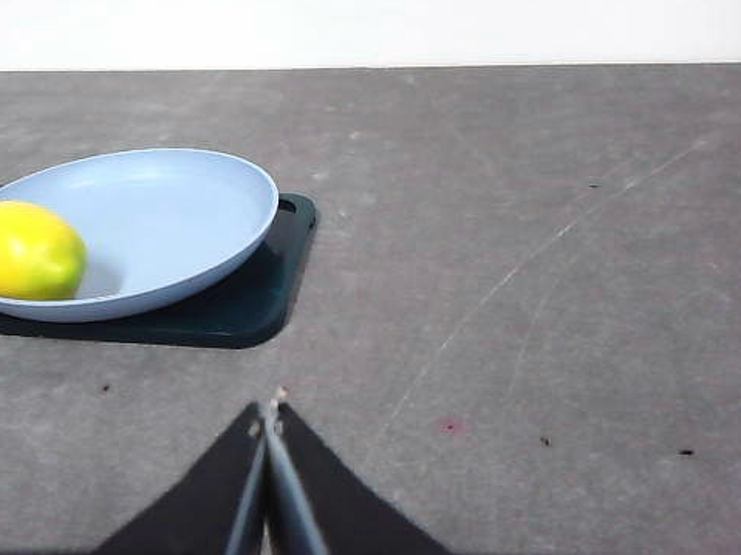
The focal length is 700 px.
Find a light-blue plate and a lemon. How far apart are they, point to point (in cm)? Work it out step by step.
Light-blue plate: pixel (167, 218), depth ≈ 44.9 cm
Lemon: pixel (16, 249), depth ≈ 34.7 cm
Offset across the image ≈ 6.6 cm
Depth offset = 44.9 − 34.7 = 10.2 cm
Total distance = √(offset across the image² + depth offset²) = √(6.6² + 10.2²) = 12.1 cm
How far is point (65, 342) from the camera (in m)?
0.365
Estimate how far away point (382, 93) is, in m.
0.669
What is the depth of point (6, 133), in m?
0.638
